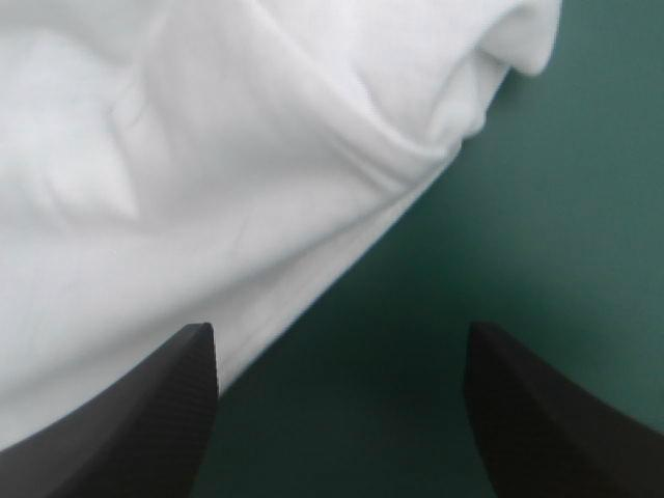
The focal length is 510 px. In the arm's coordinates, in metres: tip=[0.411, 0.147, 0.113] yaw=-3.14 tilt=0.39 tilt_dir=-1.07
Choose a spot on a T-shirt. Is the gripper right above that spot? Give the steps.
T-shirt: pixel (209, 156)
Going straight down, the gripper lands at: (353, 332)
Gap right in the image ≈ -0.037 m
Gap up in the image ≈ 0.048 m
Image right, in the arm's axes = (cos(yaw), sin(yaw)) = (cos(-3.14), sin(-3.14)) = (-1.000, -0.002)
Image up, in the arm's axes = (-sin(yaw), cos(yaw)) = (0.002, -1.000)
Move = gap right × image right + gap up × image up = -0.037 × (-1.000, -0.002) + 0.048 × (0.002, -1.000) = (0.037, -0.048) m
Target = tip + move = (0.411, 0.147) + (0.037, -0.048) = (0.448, 0.099) m
Length of the move = √(0.037² + (-0.048)²) = 0.061 m
Lined up (within 0.02 m)? 0.061 ≥ 0.02, so no
